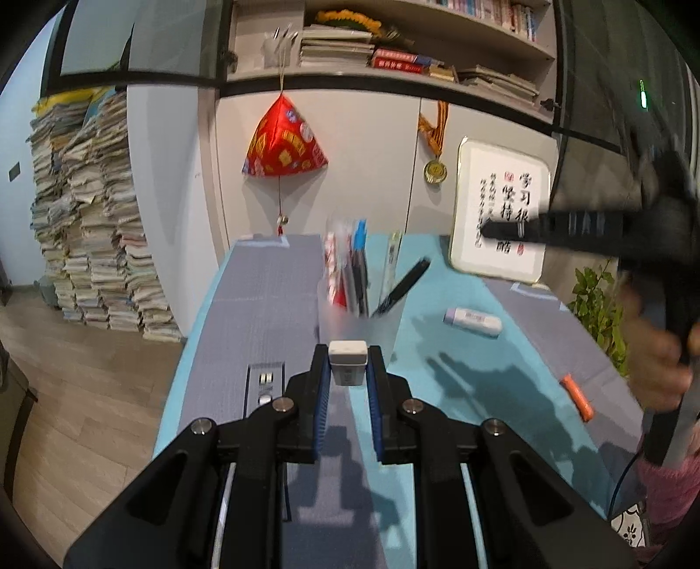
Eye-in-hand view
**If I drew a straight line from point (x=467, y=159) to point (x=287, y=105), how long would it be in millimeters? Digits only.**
405

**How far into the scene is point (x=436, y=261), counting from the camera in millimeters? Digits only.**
463

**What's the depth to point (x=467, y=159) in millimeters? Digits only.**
401

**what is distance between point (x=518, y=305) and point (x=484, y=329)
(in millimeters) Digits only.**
118

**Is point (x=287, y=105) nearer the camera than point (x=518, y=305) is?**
Nope.

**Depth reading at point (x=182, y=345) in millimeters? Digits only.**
900

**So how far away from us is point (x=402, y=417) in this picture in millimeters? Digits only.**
75

